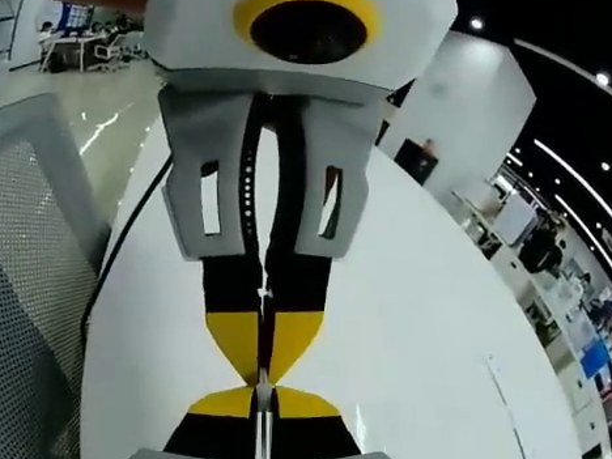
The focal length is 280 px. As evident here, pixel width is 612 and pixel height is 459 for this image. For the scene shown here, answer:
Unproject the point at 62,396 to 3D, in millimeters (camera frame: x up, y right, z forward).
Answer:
(-128, -183, 121)

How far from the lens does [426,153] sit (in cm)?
249.5

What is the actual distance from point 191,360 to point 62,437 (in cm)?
13.2

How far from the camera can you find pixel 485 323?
525 mm

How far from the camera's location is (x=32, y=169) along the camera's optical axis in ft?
0.508

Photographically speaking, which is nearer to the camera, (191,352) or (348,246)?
(348,246)

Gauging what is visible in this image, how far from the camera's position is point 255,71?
0.068 meters

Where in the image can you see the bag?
(263, 454)

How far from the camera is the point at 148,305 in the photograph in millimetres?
206

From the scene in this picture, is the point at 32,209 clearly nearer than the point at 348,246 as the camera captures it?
No

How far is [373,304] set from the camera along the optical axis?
368mm

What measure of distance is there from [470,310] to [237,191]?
61.3cm

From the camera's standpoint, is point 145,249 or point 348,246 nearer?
point 348,246

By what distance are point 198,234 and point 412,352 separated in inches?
13.05

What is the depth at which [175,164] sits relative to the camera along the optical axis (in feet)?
0.322

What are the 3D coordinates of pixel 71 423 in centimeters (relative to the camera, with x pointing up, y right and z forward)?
(-14.6, -17.2, 11.3)

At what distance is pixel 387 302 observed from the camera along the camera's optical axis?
0.387 meters

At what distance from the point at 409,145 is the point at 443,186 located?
20.54 inches
